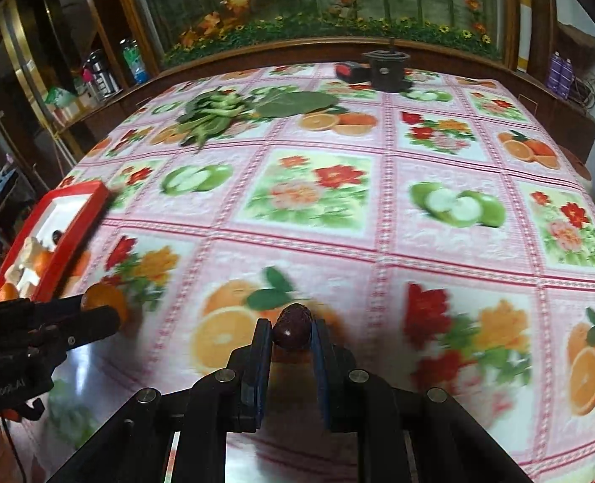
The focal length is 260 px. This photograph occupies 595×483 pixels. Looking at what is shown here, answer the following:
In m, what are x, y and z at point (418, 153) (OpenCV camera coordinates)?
(0.115, -0.086, 0.218)

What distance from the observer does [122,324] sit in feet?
0.480

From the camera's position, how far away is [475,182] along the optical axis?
18.4 cm

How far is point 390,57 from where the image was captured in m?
0.281

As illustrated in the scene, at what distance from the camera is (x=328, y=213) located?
7.17 inches

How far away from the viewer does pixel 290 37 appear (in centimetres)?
88.9

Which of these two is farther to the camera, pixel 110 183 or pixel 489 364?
pixel 110 183

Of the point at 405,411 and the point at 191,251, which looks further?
the point at 191,251

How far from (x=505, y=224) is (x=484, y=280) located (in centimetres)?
6.1

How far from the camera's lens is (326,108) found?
0.966ft

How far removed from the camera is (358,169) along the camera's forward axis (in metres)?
0.210

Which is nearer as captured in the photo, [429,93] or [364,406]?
[364,406]

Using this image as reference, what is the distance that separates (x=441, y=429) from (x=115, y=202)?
33.6 centimetres

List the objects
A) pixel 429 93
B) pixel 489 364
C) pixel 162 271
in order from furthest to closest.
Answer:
pixel 429 93 → pixel 162 271 → pixel 489 364

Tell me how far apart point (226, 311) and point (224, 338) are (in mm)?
17

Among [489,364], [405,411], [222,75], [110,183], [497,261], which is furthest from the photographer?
[222,75]

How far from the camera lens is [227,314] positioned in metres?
0.144

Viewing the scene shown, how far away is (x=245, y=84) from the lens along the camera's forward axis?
0.416m

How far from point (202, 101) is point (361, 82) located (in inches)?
10.19

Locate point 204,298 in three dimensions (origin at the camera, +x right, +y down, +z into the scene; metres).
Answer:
(-0.059, 0.035, 0.153)

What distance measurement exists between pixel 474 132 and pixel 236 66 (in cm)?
114.2

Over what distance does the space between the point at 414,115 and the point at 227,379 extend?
32.8cm

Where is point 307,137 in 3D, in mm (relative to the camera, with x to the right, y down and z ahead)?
(11, -107, 251)
